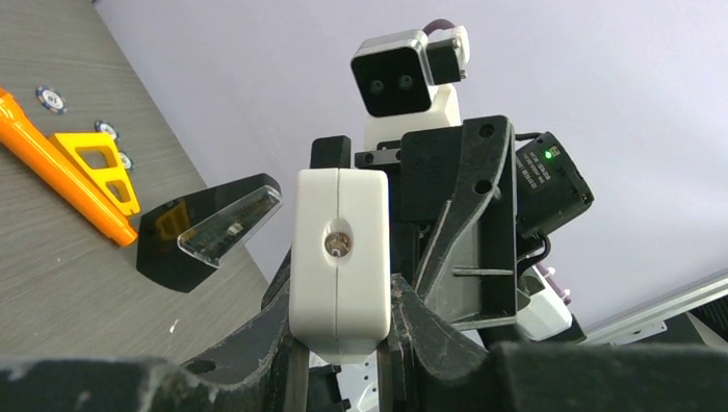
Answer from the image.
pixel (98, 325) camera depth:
484 millimetres.
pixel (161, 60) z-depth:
843 millimetres.
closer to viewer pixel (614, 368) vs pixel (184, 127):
Pixel (614, 368).
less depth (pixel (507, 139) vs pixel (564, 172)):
Pixel (507, 139).
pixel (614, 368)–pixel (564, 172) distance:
273 millimetres.
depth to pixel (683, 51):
734 millimetres.
